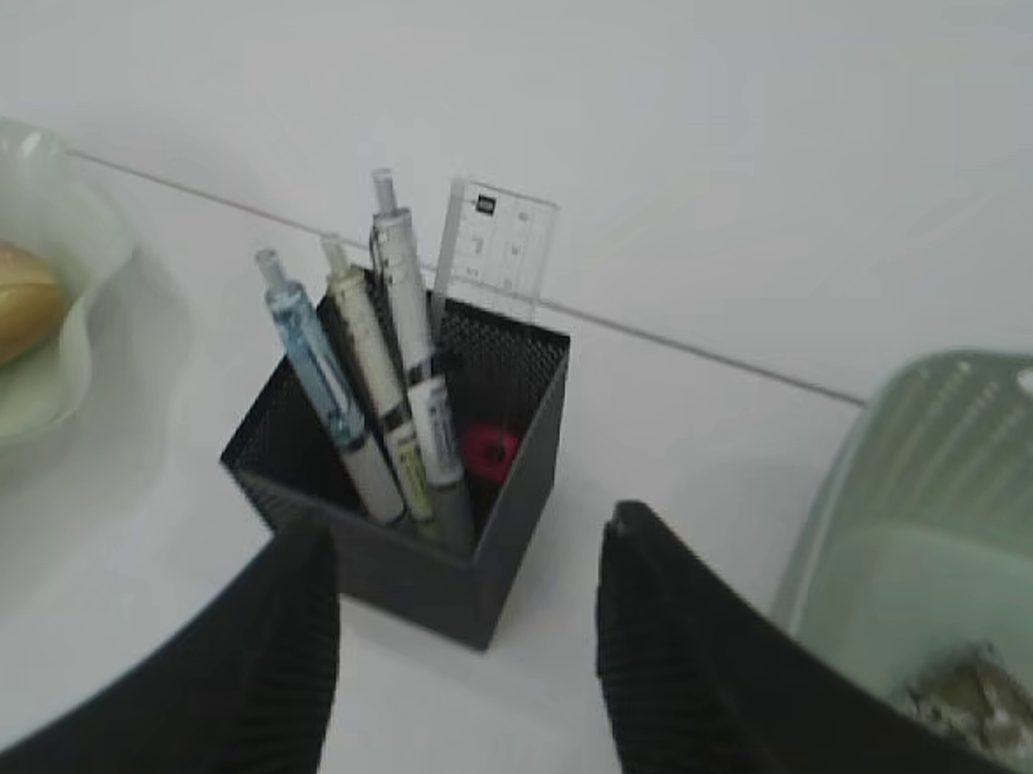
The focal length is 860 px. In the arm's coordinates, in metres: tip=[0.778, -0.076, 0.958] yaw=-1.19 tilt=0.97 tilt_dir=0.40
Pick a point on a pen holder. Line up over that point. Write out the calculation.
Pen holder: at (507, 373)
Where the gripper would land: (473, 729)
Error right in the image ~ 0.012 m
Error up in the image ~ 0.088 m
Image right, in the arm's axes = (cos(yaw), sin(yaw)) = (cos(-1.19), sin(-1.19)) = (0.372, -0.928)
Image up, in the arm's axes = (-sin(yaw), cos(yaw)) = (0.928, 0.372)
Move = error right * image right + error up * image up = 0.012 * (0.372, -0.928) + 0.088 * (0.928, 0.372) = (0.086, 0.022) m
Target = tip + move = (0.778, -0.076) + (0.086, 0.022) = (0.864, -0.054) m
Distance to move = sqrt(0.086**2 + 0.022**2) = 0.089 m
Lined up before moving (within 0.02 m)? 0.089 >= 0.02, so no
